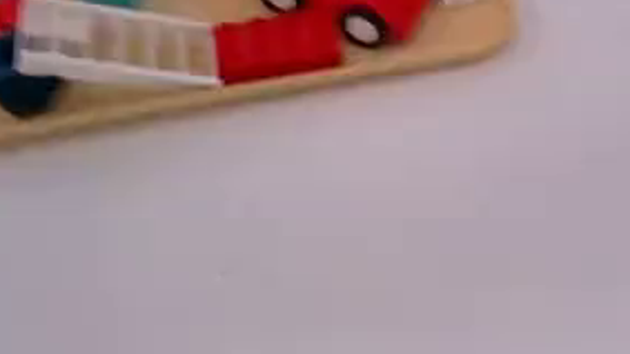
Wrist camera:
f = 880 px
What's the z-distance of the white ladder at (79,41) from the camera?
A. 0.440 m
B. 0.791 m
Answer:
A. 0.440 m
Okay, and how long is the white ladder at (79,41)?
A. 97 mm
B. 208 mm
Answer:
A. 97 mm
